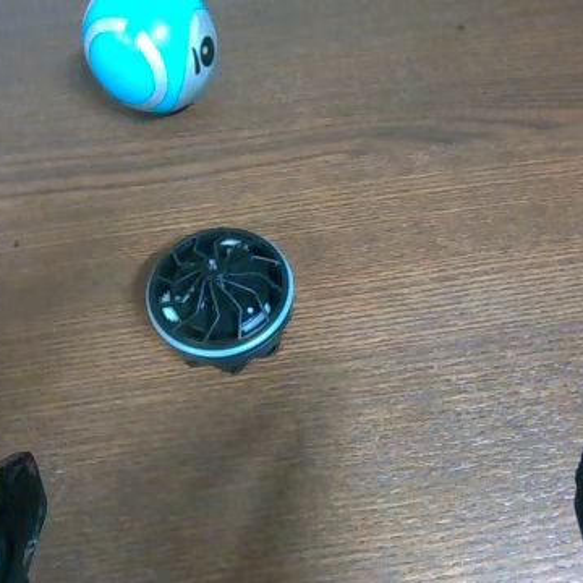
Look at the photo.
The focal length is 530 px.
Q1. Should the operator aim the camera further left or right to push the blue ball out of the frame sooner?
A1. right

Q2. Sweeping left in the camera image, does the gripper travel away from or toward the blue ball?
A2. toward

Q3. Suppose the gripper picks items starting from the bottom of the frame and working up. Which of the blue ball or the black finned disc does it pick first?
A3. the black finned disc

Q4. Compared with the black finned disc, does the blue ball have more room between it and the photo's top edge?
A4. no

